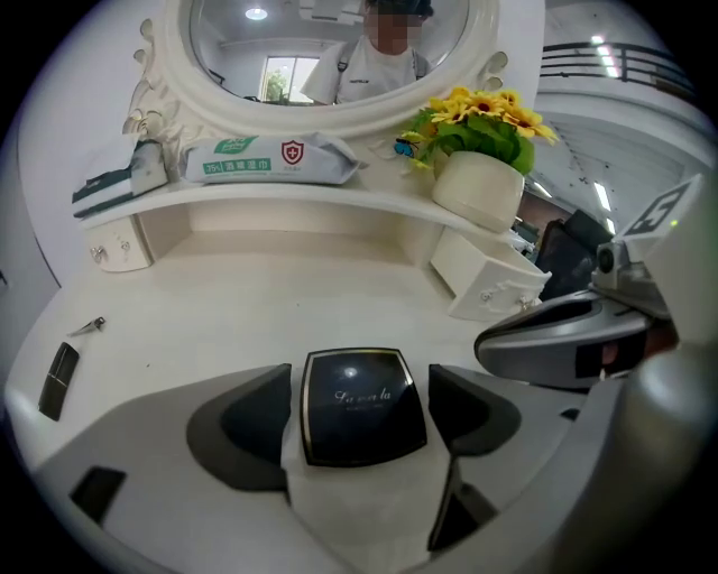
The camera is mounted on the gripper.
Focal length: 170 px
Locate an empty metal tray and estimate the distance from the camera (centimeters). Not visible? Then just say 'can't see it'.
can't see it
Which of the two, the black square compact or the spot at column 282, row 272, is further from the camera? Not visible? Then just say 'can't see it'.
The spot at column 282, row 272.
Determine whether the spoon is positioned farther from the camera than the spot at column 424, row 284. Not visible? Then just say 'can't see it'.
can't see it
Tell me the distance between the camera and the spot at column 284, row 242. Roughly is fine.
Around 23 cm.
